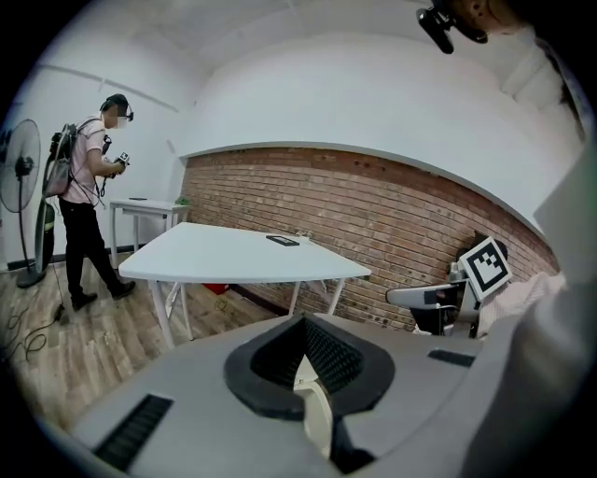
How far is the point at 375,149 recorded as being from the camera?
715mm

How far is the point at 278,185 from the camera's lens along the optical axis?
110.9 centimetres

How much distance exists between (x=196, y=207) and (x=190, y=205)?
0.536 feet

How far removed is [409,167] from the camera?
0.755m

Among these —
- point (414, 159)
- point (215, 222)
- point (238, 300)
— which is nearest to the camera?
point (414, 159)

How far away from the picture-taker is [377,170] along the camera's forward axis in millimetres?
838

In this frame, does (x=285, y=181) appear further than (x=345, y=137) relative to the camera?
Yes

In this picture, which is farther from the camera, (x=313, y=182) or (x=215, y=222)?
(x=215, y=222)

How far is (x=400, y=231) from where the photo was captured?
2.681 ft

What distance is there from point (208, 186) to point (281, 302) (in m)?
1.537

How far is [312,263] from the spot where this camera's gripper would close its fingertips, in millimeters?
395

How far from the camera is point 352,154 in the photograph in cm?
88.7

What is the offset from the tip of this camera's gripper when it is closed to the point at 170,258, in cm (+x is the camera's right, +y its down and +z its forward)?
(-32.5, -1.1, 16.0)

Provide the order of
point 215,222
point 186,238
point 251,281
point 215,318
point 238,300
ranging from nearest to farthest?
point 251,281, point 186,238, point 215,318, point 238,300, point 215,222

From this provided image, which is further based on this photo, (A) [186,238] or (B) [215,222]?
(B) [215,222]

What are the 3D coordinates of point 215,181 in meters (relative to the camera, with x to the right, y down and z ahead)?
(-0.952, -0.670, 1.386)

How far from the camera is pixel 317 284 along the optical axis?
1023 mm

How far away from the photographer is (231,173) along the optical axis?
4.234 ft

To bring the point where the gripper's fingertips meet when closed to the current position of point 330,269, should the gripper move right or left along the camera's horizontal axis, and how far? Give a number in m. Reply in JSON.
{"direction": "right", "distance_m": 0.100}

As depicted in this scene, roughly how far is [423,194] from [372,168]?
1.300 feet

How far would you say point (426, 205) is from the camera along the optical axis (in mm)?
737

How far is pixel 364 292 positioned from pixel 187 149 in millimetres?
2577

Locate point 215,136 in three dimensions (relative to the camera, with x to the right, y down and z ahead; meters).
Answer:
(-0.904, -1.120, 1.174)

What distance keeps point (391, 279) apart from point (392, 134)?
0.951 m

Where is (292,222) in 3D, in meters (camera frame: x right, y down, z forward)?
(-0.059, -0.140, 1.087)

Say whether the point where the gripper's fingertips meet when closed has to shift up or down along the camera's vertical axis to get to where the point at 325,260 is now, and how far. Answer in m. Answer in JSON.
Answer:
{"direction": "down", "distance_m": 0.029}

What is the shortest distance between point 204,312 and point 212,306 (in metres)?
0.092
